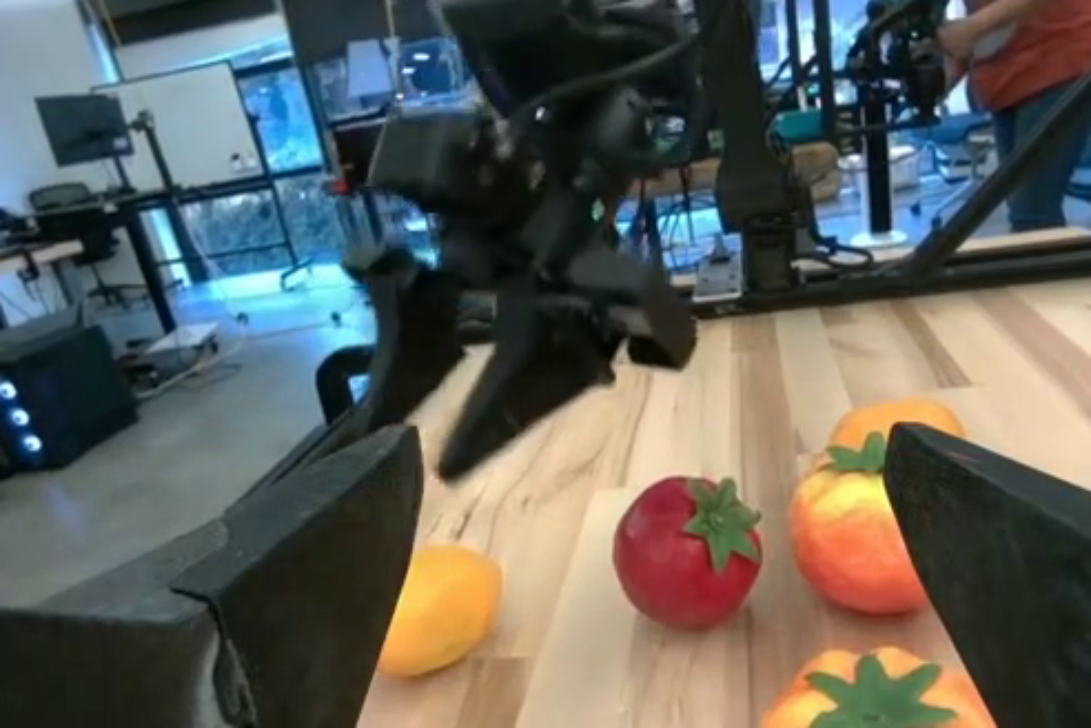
Give the depth of the green leafy cap at x=721, y=524 relative to the camera. Answer: Somewhere near 32.1 centimeters.
Give the depth of the red fruit at x=686, y=558 relative to the camera. Answer: Somewhere near 31.2 centimeters.
Not the pixel distance, the real one: how far is the red fruit at x=686, y=558 from the green leafy cap at x=721, y=524? Answer: Close to 2.3 centimeters.
I'm curious how wide the red fruit at x=686, y=558 is. Answer: Approximately 6.6 centimeters.
